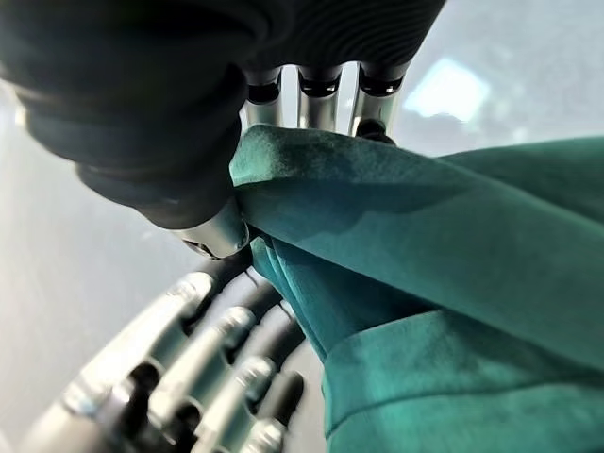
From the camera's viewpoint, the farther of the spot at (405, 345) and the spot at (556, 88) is the spot at (556, 88).
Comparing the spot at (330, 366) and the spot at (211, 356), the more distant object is the spot at (211, 356).
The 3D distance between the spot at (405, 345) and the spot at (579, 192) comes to 3 inches.
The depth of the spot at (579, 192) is 3 inches.
